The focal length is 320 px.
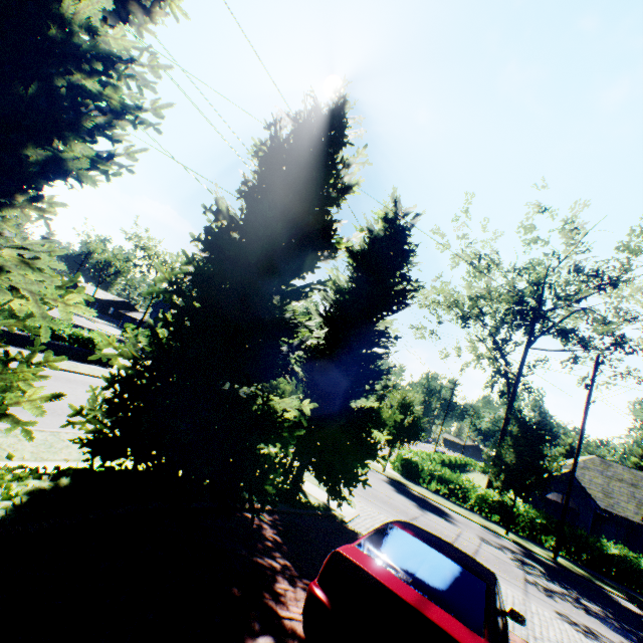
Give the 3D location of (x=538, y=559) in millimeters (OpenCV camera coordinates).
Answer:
(11354, 12460, 16859)

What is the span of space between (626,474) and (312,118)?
40251mm

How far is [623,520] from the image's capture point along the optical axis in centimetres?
2583

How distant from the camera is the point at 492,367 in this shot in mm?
31594

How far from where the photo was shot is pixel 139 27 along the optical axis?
4.96 m

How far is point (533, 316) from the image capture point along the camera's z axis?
23.1 m

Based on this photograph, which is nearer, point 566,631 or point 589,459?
point 566,631

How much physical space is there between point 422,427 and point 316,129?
67.1 ft

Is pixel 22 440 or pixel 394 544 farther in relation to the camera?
pixel 22 440

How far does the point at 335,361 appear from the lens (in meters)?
10.9

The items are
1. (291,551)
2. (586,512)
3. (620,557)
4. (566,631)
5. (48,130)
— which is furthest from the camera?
(586,512)

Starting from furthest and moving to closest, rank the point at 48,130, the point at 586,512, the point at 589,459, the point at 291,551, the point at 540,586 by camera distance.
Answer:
the point at 589,459
the point at 586,512
the point at 540,586
the point at 291,551
the point at 48,130

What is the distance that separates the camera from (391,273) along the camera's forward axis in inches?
494

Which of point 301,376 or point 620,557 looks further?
point 620,557

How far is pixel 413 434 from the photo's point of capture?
23.4 metres

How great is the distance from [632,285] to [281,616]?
2931 cm

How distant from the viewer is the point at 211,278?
6.59m

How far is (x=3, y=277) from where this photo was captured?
379cm

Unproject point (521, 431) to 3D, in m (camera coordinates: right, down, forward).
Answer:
(12.23, 6.72, 19.62)

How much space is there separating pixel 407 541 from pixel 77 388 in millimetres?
16126

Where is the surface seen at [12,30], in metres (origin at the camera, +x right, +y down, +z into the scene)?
(-2.74, -2.58, 2.85)

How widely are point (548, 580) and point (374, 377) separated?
12.3m

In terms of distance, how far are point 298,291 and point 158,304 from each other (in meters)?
70.6
